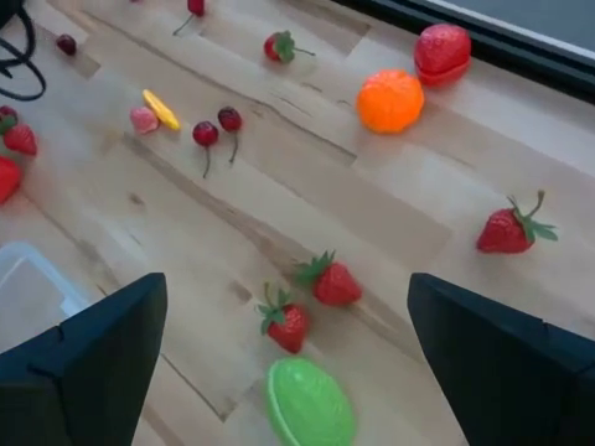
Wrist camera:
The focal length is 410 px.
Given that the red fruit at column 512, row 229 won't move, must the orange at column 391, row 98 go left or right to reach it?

right

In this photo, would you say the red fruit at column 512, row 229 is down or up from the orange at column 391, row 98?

down

